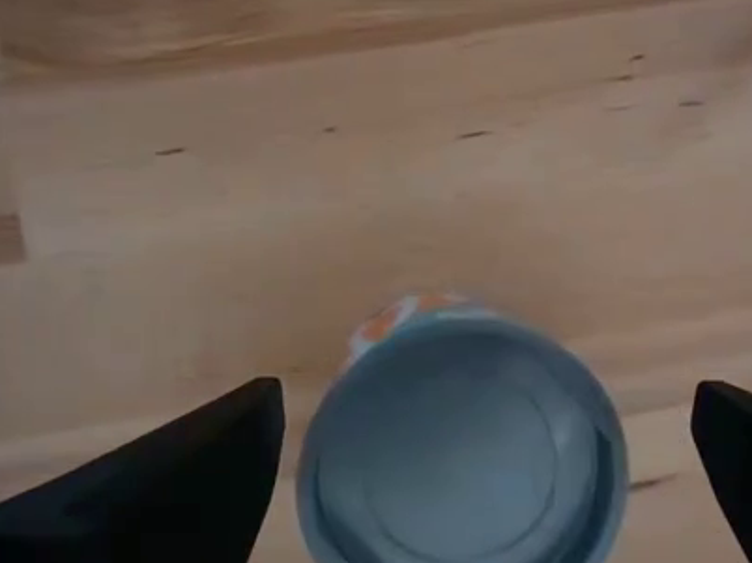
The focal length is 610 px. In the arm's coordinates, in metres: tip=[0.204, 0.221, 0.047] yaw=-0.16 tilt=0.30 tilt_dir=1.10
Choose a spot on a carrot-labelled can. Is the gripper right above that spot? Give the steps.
Carrot-labelled can: at (459, 474)
Spot straight below the gripper: (488, 398)
Offset right in the image ≈ -0.006 m
Offset up in the image ≈ -0.016 m
Image right, in the arm's axes = (cos(yaw), sin(yaw)) = (cos(-0.16), sin(-0.16)) = (0.987, -0.159)
Image up, in the arm's axes = (-sin(yaw), cos(yaw)) = (0.159, 0.987)
Move = offset right · image right + offset up · image up = -0.006 · (0.987, -0.159) + (-0.016) · (0.159, 0.987) = (-0.008, -0.015) m
Goal = tip + move = (0.204, 0.221) + (-0.008, -0.015) = (0.196, 0.206) m
Distance to move = √((-0.008)² + (-0.015)²) = 0.017 m
Lined up (within 0.02 m)? 0.017 < 0.02, so yes
